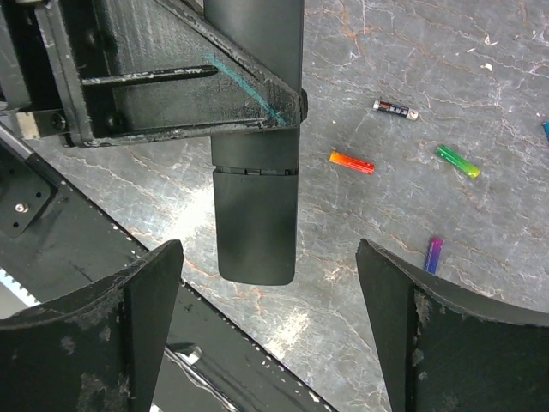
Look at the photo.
- Identify whichever of the spot at (518, 367) and the spot at (543, 305) lies farther from the camera. Reply in plain English.
- The farther one is the spot at (543, 305).
- Estimate the distance between the camera and the spot at (438, 293). Reply in plain English.
- I'd say 0.086 m.
- From the camera's point of view, is the spot at (358, 90) or the spot at (127, 372) farther away? Reply in plain English.
- the spot at (358, 90)
- From where the camera stands, is the spot at (232, 20) or the spot at (498, 189) closer? Reply in plain English.
- The spot at (232, 20), by the look of it.
